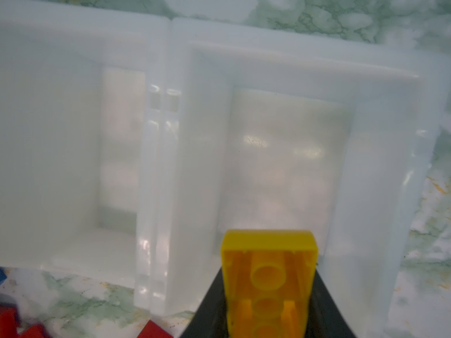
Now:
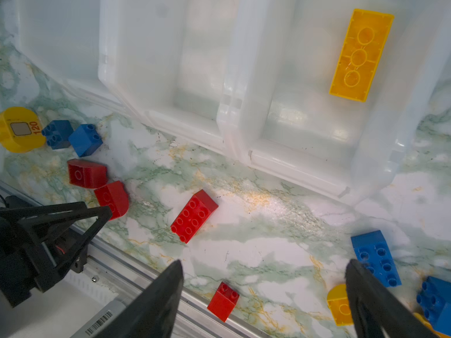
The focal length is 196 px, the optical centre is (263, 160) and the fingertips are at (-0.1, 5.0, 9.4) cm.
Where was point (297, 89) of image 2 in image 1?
[247, 197]
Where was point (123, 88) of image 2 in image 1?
out of view
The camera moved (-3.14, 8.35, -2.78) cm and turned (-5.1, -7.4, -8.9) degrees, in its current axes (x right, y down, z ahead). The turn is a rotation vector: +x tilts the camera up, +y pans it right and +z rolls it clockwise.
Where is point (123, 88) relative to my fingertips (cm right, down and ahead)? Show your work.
In image 1: out of view, so can't triangulate
Depth: about 18.3 cm
Right of the camera: about -13.2 cm
Down from the camera: about -6.3 cm
From the fingertips = (right, down, depth) - fingertips = (-13.2, -6.3, 18.3) - (-0.1, 5.0, 9.4) = (-13.1, -11.3, 8.9) cm
Would closing now pinch that exact spot? no
